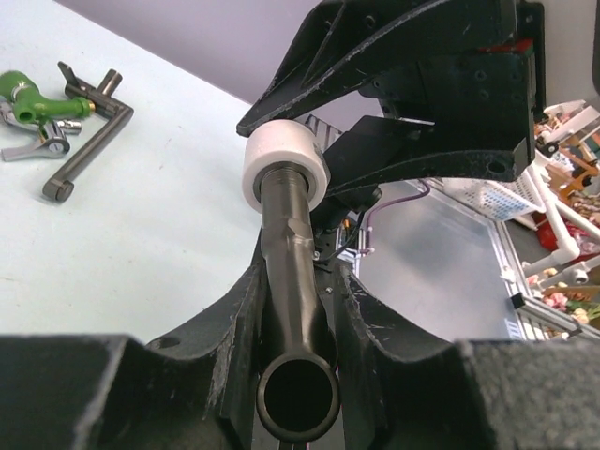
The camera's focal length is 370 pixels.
**Camera distance of the point at <509, 130>? Report lengths in m. Roughly is fine.**
0.17

**Camera distance of the point at <307, 425>? Report lengths in m. Roughly is fine.**
0.10

**Camera distance of the point at <260, 127>? Report lengths in m. Roughly is fine.**
0.17

**Camera distance of the point at <386, 196>? Report lengths in m. Roughly is fine.**
0.76

**Camera distance of the point at <9, 171>? Report lengths in m. Roughly is fine.**
0.41

